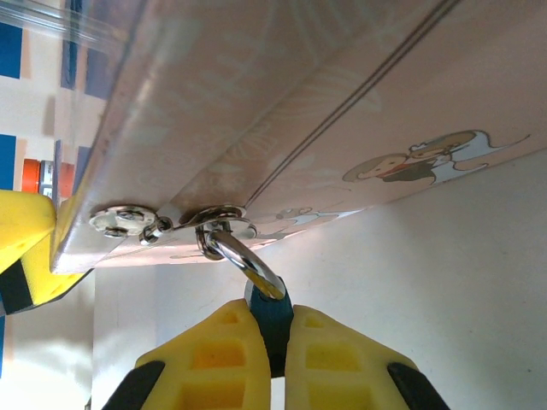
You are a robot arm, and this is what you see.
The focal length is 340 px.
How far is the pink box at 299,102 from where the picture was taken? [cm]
4.3
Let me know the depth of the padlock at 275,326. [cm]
8.3
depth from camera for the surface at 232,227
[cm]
9.0
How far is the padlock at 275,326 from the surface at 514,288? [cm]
5.7
